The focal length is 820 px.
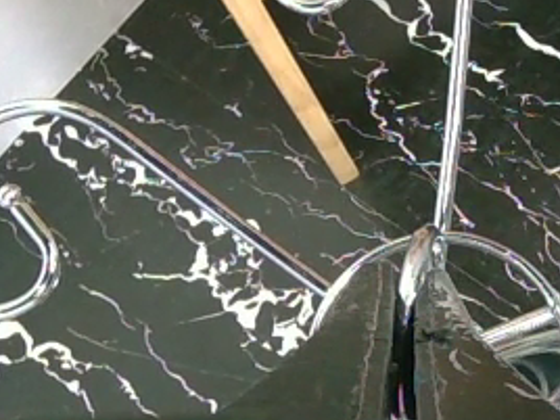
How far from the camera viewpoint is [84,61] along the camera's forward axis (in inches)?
25.93

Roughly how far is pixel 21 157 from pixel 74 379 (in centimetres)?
18.0

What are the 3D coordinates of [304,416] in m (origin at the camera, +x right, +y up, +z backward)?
(0.003, -0.020, -0.080)

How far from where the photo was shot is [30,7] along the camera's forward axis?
593 mm

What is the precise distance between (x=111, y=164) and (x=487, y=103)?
0.900 feet

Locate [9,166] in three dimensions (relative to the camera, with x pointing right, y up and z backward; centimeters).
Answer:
(-19.8, 3.3, -64.4)

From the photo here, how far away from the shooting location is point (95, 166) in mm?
620

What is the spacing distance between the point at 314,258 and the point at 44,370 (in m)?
0.194

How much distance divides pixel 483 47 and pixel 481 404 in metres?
0.506

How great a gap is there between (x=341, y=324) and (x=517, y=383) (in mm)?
28

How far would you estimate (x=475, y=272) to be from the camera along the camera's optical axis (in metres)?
0.499

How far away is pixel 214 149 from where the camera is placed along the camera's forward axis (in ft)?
1.947

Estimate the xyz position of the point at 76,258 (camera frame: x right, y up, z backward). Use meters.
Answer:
(-0.138, -0.033, -0.596)

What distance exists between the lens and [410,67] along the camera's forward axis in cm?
56.7

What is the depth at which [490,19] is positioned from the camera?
561 millimetres

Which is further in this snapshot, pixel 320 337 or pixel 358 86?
pixel 358 86

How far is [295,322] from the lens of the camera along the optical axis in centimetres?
52.8

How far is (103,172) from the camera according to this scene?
61.5 centimetres

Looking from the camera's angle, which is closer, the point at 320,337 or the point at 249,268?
the point at 320,337

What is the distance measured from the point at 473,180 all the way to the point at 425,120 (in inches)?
2.24
